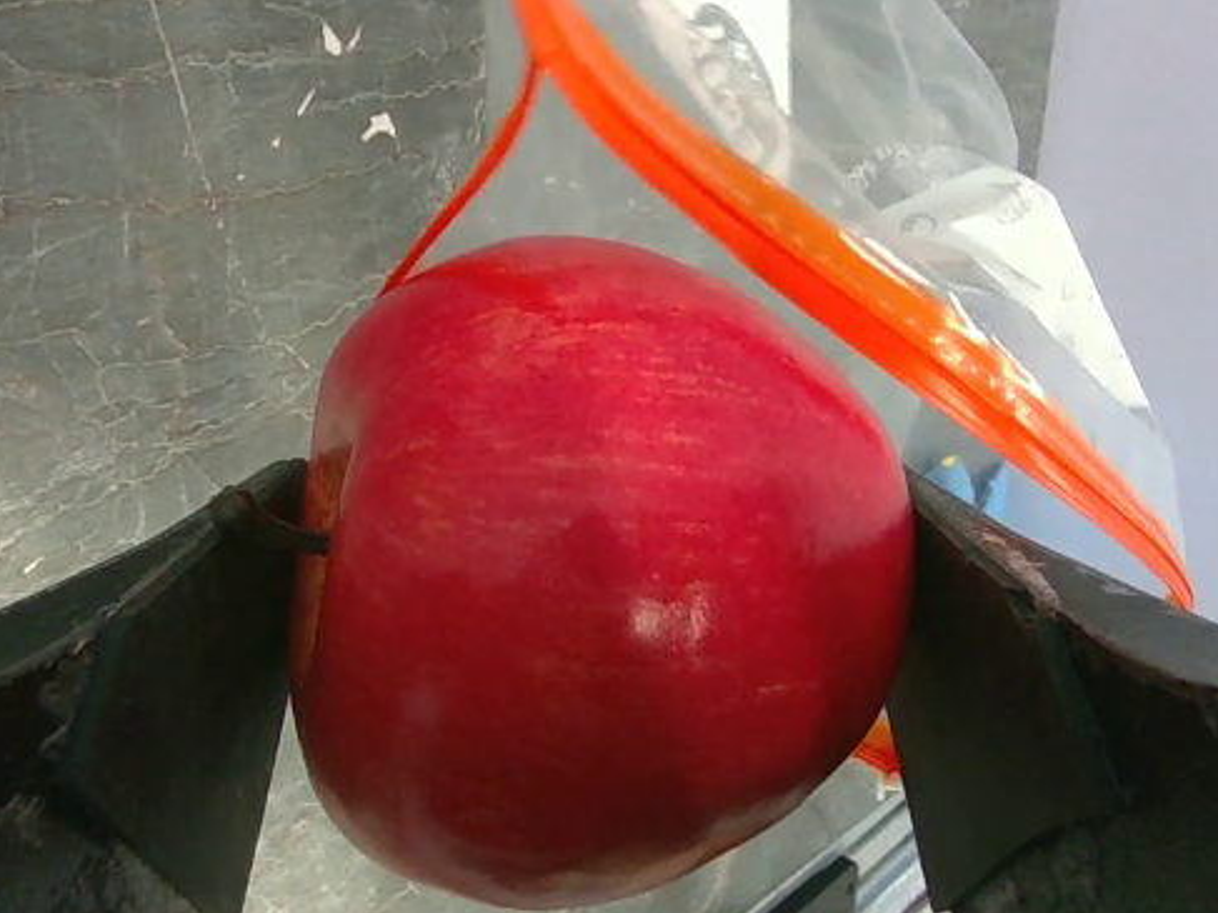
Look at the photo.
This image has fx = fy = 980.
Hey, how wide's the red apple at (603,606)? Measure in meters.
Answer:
About 0.065 meters across.
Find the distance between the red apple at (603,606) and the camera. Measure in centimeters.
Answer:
Estimated at 9.1 centimeters.
